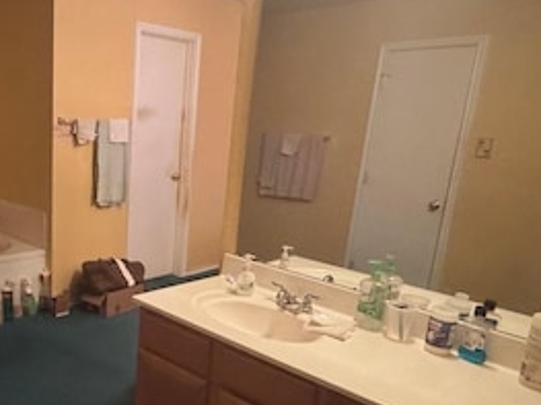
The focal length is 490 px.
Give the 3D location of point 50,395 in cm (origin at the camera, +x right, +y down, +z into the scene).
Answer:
(-113, 99, 226)

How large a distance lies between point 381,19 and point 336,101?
0.29 metres

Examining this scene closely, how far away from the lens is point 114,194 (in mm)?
3585

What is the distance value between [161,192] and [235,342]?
282cm

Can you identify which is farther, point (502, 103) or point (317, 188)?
point (317, 188)

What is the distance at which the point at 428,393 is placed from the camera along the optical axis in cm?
142

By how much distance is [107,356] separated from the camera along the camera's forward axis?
278 centimetres

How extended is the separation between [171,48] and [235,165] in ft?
7.35

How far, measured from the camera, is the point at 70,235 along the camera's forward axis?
3.36 meters

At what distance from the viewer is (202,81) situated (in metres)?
4.30

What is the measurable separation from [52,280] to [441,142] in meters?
2.67

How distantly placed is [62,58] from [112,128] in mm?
605

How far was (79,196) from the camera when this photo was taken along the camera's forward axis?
3.38m

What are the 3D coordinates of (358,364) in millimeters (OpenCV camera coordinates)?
(222, 475, 1520)

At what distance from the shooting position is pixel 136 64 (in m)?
3.69

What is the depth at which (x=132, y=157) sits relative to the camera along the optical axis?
383cm

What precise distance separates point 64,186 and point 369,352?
2.46m

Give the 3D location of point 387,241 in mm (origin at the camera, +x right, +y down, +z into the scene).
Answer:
(361, 145, 1890)

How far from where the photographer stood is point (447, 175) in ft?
5.81
